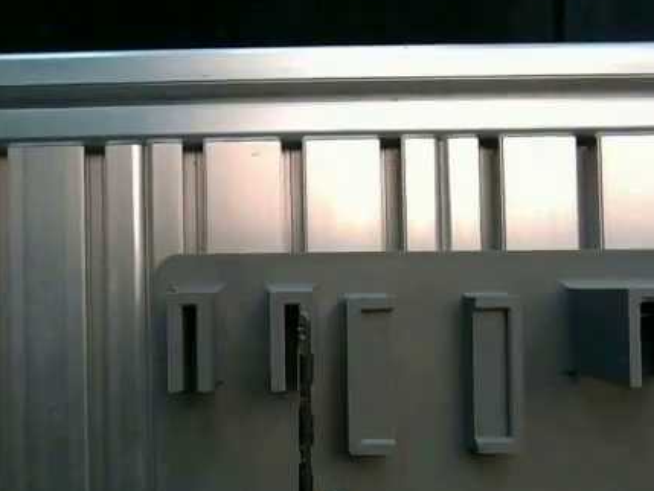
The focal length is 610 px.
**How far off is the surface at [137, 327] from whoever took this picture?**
0.232 m from the camera.

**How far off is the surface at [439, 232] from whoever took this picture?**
0.249 m from the camera.

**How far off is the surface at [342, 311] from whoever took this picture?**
0.235 m from the camera.

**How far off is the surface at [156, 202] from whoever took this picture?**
0.236 m from the camera.

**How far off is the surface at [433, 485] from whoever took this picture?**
0.235 m from the camera.

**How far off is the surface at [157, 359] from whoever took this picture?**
0.229 m from the camera.

